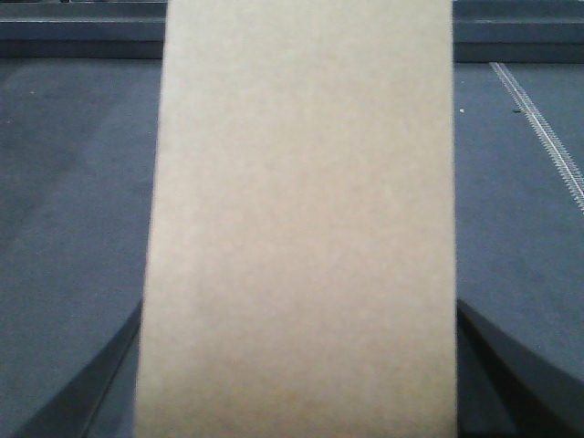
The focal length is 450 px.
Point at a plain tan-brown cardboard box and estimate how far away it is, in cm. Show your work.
Position in the image: (298, 312)
Endpoints: (152, 219), (452, 219)
Size in pixels = 452 - 152 = 300 px
True size ~ 5.5 cm
Depth = focal length * true size / size in pixels = 450 * 5.5 / 300 = 8.2 cm
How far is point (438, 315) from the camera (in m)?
0.08
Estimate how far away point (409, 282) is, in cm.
8.1
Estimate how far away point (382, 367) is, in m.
0.08
